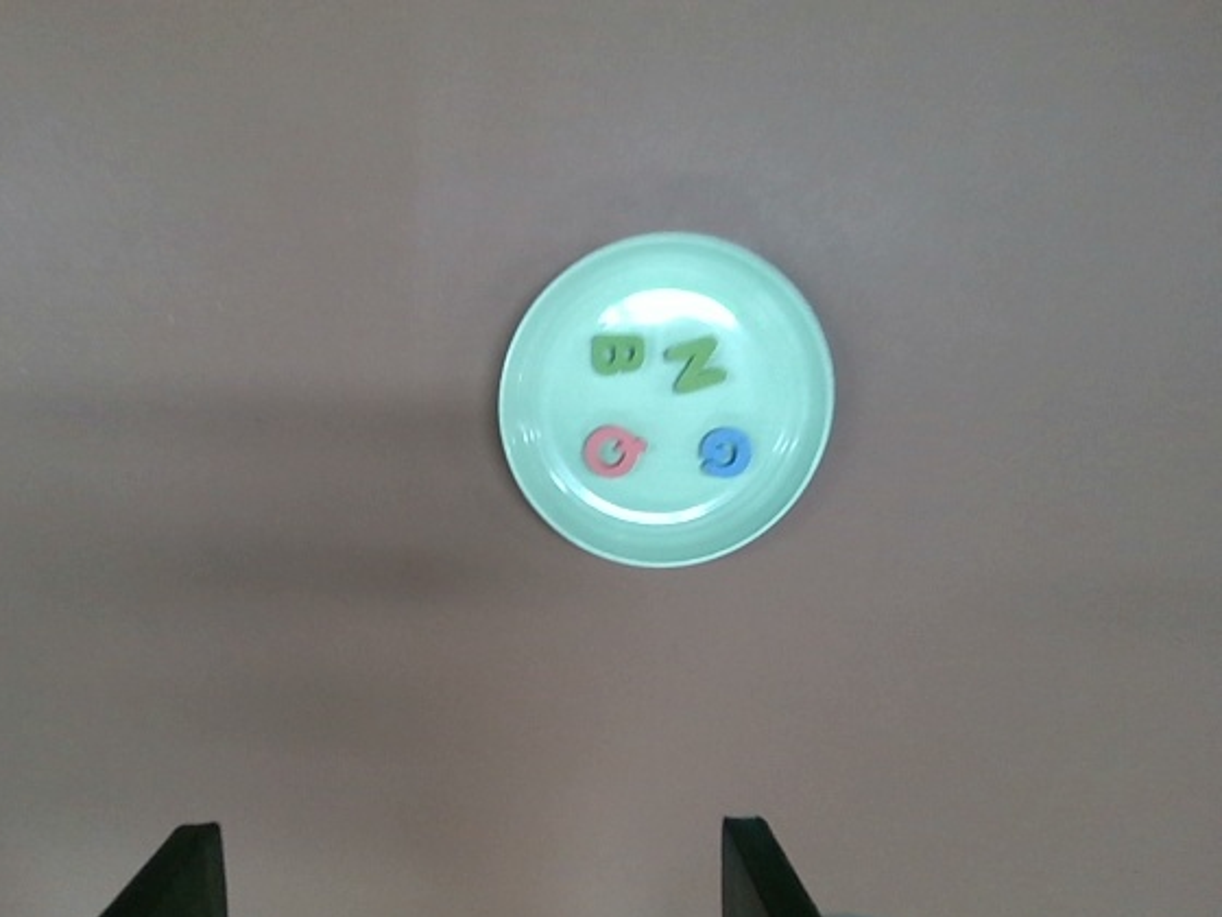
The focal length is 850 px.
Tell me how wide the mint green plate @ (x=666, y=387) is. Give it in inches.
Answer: 7.7 in
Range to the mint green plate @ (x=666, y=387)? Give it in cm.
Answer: 52.1 cm
